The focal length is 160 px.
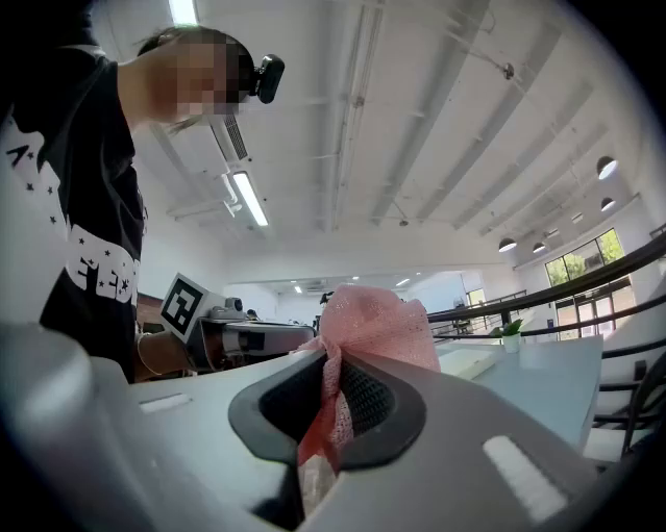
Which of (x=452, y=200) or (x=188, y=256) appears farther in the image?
(x=452, y=200)

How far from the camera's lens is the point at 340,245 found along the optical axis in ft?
13.492

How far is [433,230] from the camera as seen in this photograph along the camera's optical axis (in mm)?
4668

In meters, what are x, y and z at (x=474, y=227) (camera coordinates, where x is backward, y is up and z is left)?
(-4.573, 1.450, -5.211)

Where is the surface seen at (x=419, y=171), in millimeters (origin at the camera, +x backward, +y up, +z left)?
(-2861, 2052, -1858)

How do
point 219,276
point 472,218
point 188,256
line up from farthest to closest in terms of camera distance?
point 472,218 > point 219,276 > point 188,256

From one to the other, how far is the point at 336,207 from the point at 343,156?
1227 mm

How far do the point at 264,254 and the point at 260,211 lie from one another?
156.6 centimetres

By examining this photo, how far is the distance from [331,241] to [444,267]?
367.2cm

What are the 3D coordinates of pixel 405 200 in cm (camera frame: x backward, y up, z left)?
(-371.9, 171.3, -189.1)

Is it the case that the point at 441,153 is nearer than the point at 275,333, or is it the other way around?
the point at 275,333

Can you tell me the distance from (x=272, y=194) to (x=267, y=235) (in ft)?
4.179

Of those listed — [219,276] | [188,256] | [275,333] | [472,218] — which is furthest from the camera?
[472,218]

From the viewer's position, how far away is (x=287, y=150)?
82.50 inches

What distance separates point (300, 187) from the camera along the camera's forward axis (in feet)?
9.347

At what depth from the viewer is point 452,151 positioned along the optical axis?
91.71 inches

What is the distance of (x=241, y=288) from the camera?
421.0 cm

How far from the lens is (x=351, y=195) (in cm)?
333.3

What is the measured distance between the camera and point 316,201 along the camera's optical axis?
325.1 cm

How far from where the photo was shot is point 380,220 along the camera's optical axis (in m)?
4.152

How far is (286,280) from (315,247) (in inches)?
44.08

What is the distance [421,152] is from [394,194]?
108.0cm
